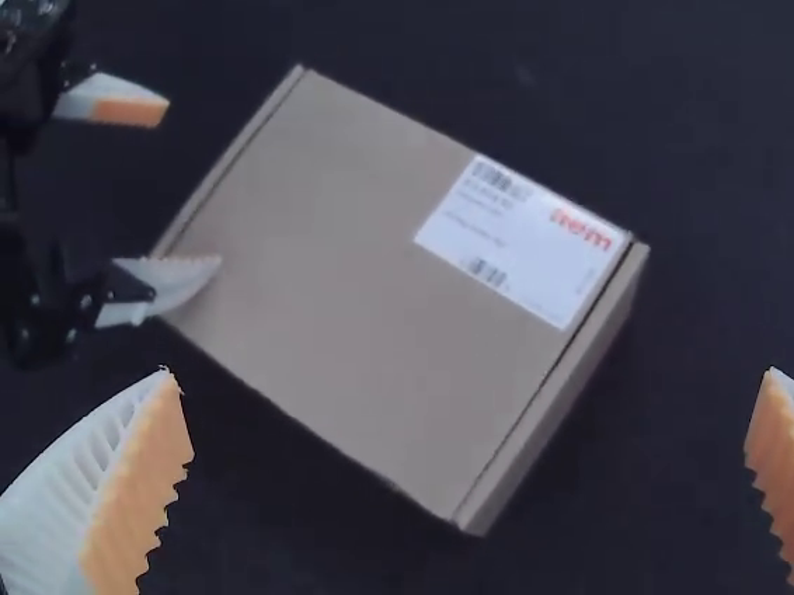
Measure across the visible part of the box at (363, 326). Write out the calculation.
Actual span: about 12.4 cm
Opposite edges: (300, 421), (477, 155)
Span in pixels = sqrt((477 - 300)^2 + (421 - 155)^2) = 320 px
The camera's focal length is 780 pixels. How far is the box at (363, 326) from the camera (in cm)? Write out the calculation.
Depth = focal length * actual span / span in pixels = 780 * 12.4 / 320 = 30.2 cm
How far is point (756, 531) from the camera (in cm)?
32.5
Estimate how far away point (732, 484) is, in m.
0.336
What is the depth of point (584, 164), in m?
0.409
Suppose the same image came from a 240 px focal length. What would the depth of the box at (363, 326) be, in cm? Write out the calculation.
Depth = focal length * actual span / span in pixels = 240 * 12.4 / 320 = 9.3 cm
